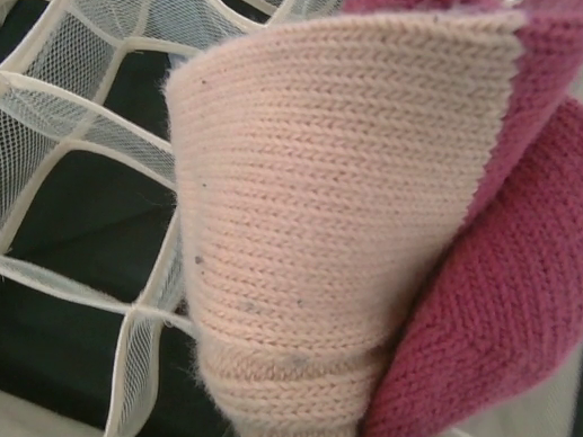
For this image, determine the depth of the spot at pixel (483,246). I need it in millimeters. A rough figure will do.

59 mm.

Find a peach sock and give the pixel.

(319,224)

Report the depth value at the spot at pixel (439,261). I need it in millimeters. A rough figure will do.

62 mm.

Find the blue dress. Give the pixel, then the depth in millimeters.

I can't tell, because I don't see any blue dress.

